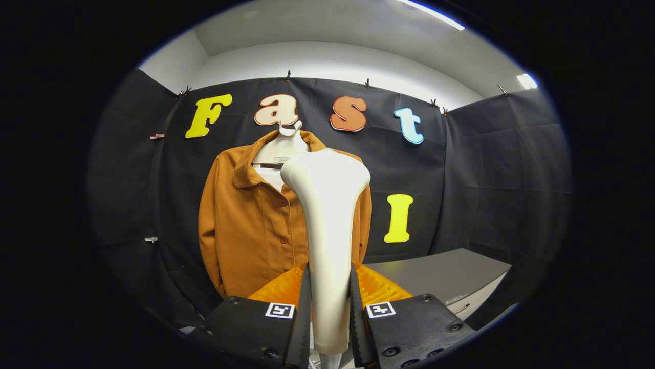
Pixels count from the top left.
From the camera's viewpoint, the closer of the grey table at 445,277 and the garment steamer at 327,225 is the garment steamer.
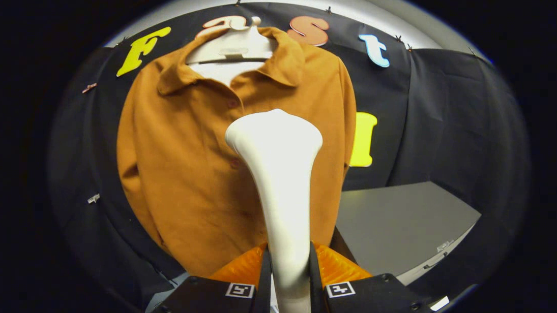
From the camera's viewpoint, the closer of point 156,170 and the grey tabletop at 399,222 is point 156,170.
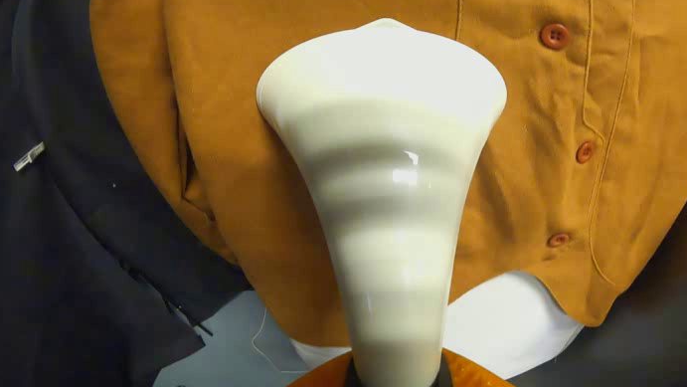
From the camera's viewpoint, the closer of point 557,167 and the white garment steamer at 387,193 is the white garment steamer at 387,193.
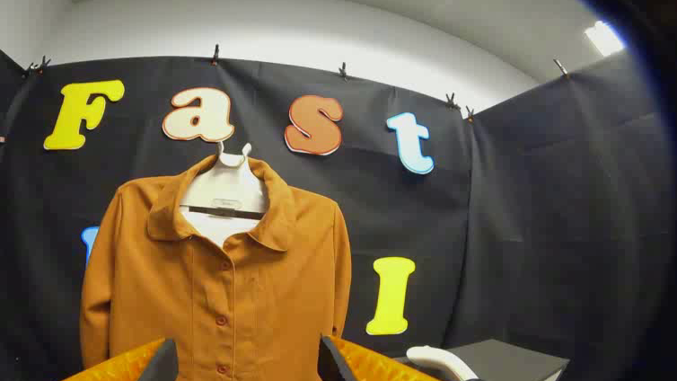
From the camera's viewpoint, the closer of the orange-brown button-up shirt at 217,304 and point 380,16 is the orange-brown button-up shirt at 217,304.
